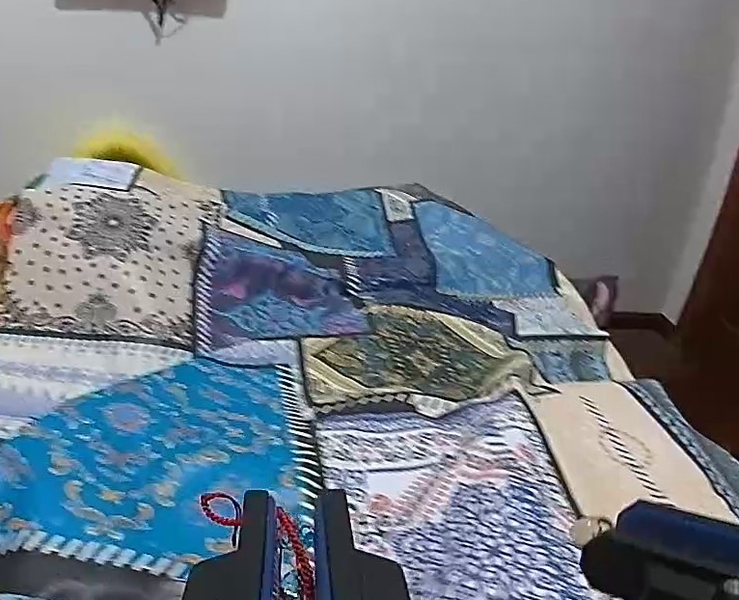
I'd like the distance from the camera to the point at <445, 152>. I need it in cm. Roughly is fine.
168 centimetres.
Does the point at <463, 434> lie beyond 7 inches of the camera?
Yep.
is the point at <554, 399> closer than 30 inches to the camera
Yep.
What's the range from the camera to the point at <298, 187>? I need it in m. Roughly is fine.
1.59 metres.
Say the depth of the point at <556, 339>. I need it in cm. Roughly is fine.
73 centimetres.
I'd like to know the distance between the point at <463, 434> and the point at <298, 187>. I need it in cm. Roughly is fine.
127 centimetres.
